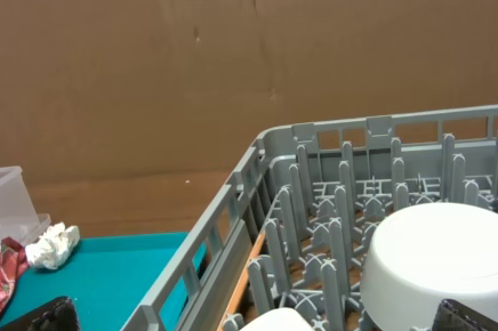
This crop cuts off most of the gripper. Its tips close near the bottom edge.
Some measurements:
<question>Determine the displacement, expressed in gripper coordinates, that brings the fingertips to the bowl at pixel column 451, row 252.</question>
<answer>Right: 12.1cm, down: 6.2cm, forward: 11.7cm.</answer>
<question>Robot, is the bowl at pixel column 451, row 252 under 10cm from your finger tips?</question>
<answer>No.</answer>
